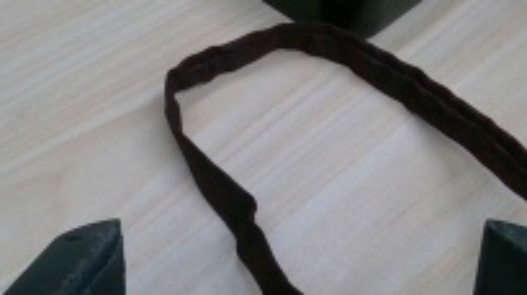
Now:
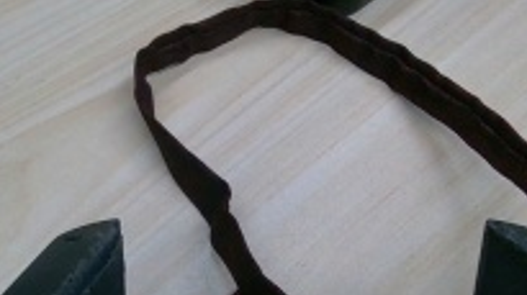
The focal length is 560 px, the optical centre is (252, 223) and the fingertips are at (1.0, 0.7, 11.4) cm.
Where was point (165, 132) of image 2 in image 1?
[193, 146]
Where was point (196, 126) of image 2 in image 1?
[222, 142]
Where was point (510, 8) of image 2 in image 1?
[521, 34]
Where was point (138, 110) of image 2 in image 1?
[168, 126]
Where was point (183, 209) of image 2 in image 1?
[211, 220]
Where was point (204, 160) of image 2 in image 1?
[229, 173]
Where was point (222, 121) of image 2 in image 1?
[247, 138]
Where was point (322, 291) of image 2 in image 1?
out of view
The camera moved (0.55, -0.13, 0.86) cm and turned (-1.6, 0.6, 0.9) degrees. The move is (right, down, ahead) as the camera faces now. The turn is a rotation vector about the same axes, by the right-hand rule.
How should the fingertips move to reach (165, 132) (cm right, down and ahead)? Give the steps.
In image 1: (193, 146)
Lens distortion: small
With the camera's turn undone = (193, 146) rotated by (1.6, -0.6, -0.9) degrees = (185, 131)
Parallax in x = 185 - 165 = 20 px
Pixels from centre = 185 - 252 = -67 px
Depth = (focal length * move right - pixels from centre * move ahead) / parallax = (560 * 0.55 - (-67) * 0.86) / 20 = (308 - (-57.62)) / 20 = 365.62 / 20 = 18.3 cm
Right of the camera = (x - centre x) * depth / focal length = (165 - 252) * 18.3 / 560 = -2.8 cm
Down from the camera = (y - centre y) * depth / focal length = (132 - 223) * 18.3 / 560 = -3.0 cm
From the fingertips = (right, down, depth) - fingertips = (-2.8, -3.0, 18.3) - (1.0, 0.7, 11.4) = (-3.8, -3.7, 6.9) cm
Is that point where the fingertips would close? no
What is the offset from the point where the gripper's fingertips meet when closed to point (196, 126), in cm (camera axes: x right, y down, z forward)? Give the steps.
In image 1: (222, 142)
Lens distortion: small
With the camera's turn undone = (222, 142) rotated by (1.6, -0.6, -0.9) degrees = (215, 126)
Parallax in x = 215 - 196 = 19 px
Pixels from centre = 215 - 252 = -37 px
Depth = (focal length * move right - pixels from centre * move ahead) / parallax = (560 * 0.55 - (-37) * 0.86) / 19 = (308 - (-31.82)) / 19 = 339.82 / 19 = 17.9 cm
Right of the camera = (x - centre x) * depth / focal length = (196 - 252) * 17.9 / 560 = -1.8 cm
Down from the camera = (y - centre y) * depth / focal length = (126 - 223) * 17.9 / 560 = -3.1 cm
From the fingertips = (right, down, depth) - fingertips = (-1.8, -3.1, 17.9) - (1.0, 0.7, 11.4) = (-2.8, -3.8, 6.5) cm
Is that point where the fingertips would close? no
